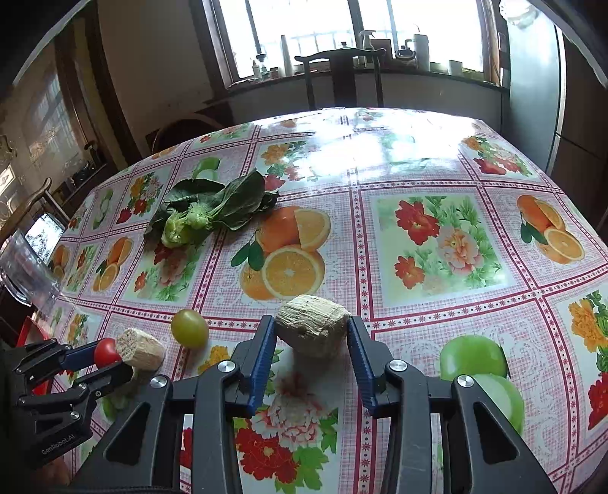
Please compute the straight-line distance between the surface at (342,286) and the surface at (142,115). Give it in cm.
Roughly 194.6 centimetres in a straight line.

Give an estimate of the distance between the surface at (263,67) and the surface at (356,370). Give it in cm.
I'd say 159.4 centimetres.

Please compare the surface at (449,257) and the surface at (263,67) and say which is nearer to the camera.
The surface at (449,257) is nearer the lens.

How far does the camera sit from the surface at (176,168)? Give it in cm.
Roughly 29.1 centimetres from the viewpoint.

Which is the far one, the surface at (247,196) or the surface at (342,286)?
I think the surface at (247,196).

